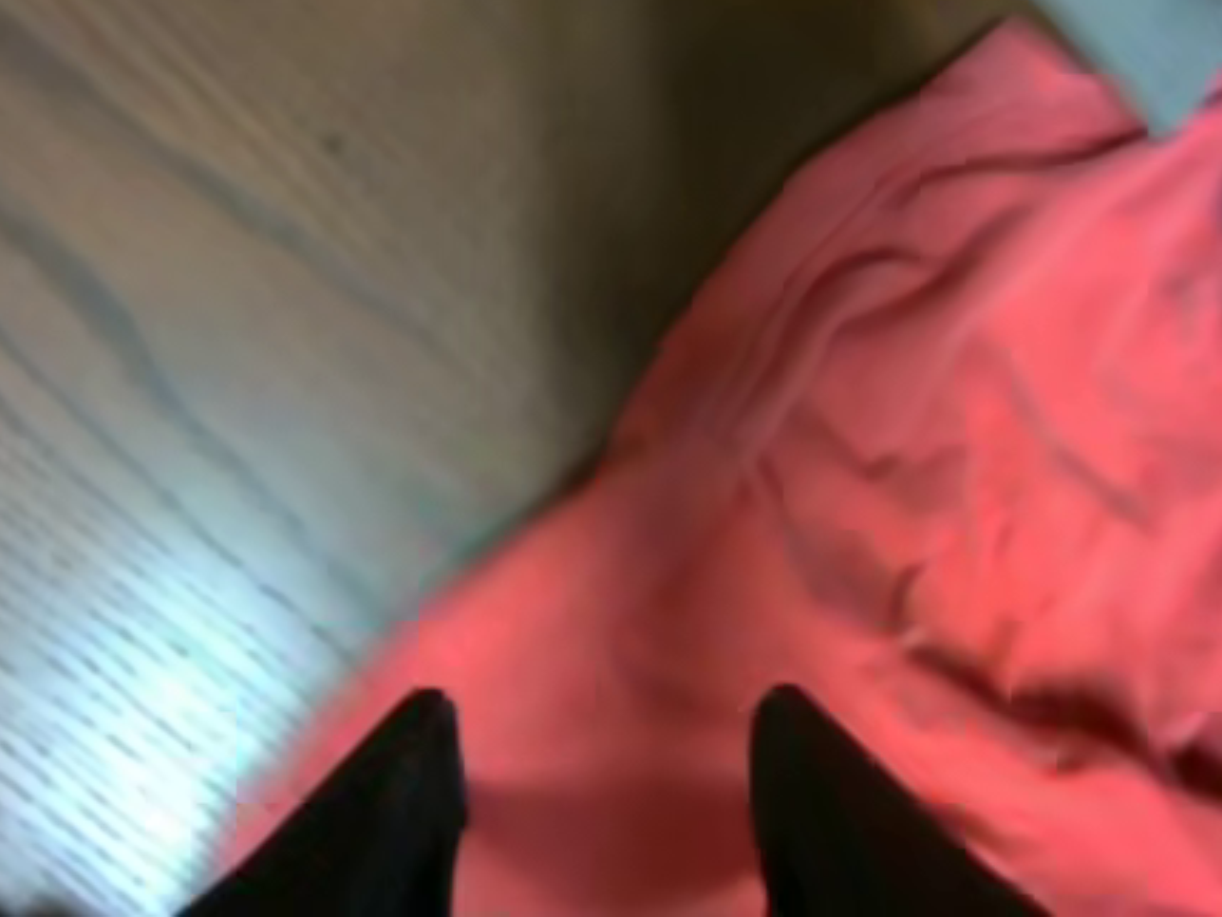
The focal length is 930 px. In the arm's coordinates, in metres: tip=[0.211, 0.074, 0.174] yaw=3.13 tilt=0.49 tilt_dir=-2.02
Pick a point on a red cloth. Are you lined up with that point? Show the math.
Red cloth: pixel (1052, 479)
Going straight down, the gripper lands at: (468, 508)
Gap right in the image ≈ 0.196 m
Gap up in the image ≈ 0.007 m
Image right, in the arm's axes = (cos(yaw), sin(yaw)) = (cos(3.13), sin(3.13)) = (-1.000, 0.012)
Image up, in the arm's axes = (-sin(yaw), cos(yaw)) = (-0.012, -1.000)
Move = gap right × image right + gap up × image up = 0.196 × (-1.000, 0.012) + 0.007 × (-0.012, -1.000) = (-0.196, -0.005) m
Target = tip + move = (0.211, 0.074) + (-0.196, -0.005) = (0.015, 0.069) m
Length of the move = √((-0.196)² + (-0.005)²) = 0.196 m
Lined up (within 0.02 m)? 0.196 ≥ 0.02, so no
